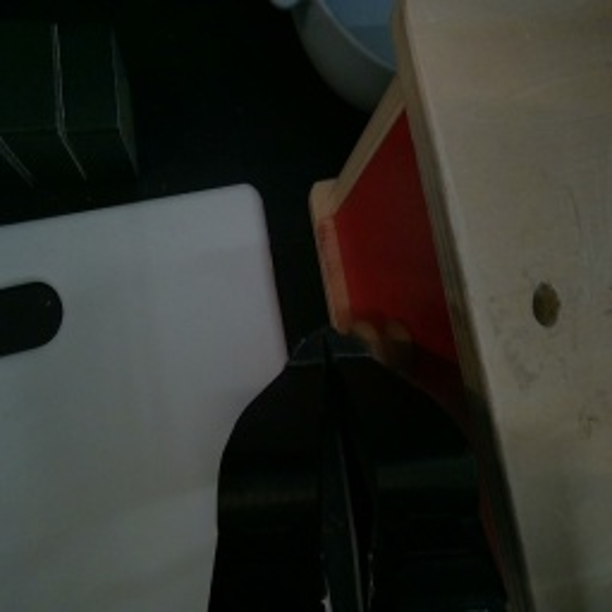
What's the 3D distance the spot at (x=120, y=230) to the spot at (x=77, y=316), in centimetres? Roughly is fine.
Approx. 3 centimetres
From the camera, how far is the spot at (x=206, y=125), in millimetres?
Approx. 189 millimetres
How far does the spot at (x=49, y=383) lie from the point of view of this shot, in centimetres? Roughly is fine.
Approx. 16 centimetres
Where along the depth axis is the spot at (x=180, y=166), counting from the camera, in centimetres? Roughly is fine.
Approx. 18 centimetres
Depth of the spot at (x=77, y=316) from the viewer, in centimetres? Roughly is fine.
Approx. 16 centimetres
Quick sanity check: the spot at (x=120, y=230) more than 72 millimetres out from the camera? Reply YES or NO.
YES
